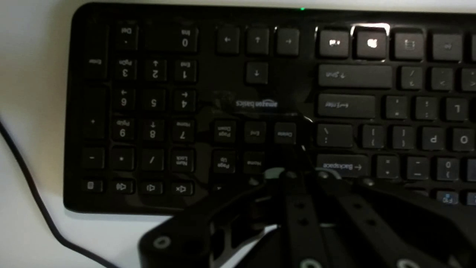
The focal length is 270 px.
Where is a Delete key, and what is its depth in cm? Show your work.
Pixel: (285, 133)
Edge pixels: (274, 133), (295, 133)
Size in pixels = 295 - 274 = 21 px
Physical size ≈ 1.4 cm
Depth = focal length · physical size / size in pixels = 270 · 1.4 / 21 = 18.0 cm
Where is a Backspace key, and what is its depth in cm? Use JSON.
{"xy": [341, 166], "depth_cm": 17.2}
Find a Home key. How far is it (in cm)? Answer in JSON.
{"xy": [254, 162], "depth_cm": 17.3}
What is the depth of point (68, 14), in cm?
18.9
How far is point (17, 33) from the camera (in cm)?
19.0
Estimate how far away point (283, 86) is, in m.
0.174
